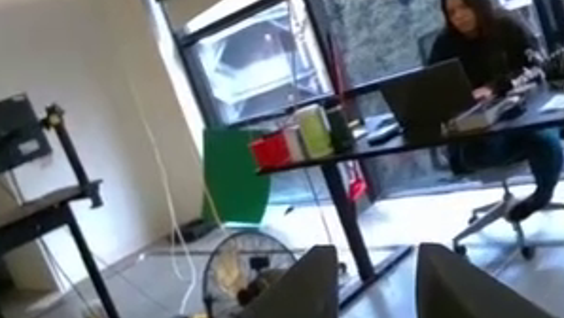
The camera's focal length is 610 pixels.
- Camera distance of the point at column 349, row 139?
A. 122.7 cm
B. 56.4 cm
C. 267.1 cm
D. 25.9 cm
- C
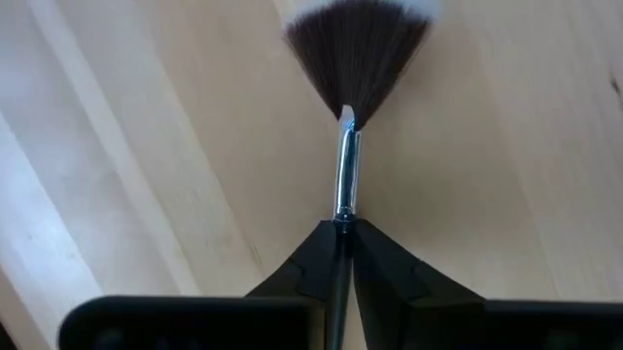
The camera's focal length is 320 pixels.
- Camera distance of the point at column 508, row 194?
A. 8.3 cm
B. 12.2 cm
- A
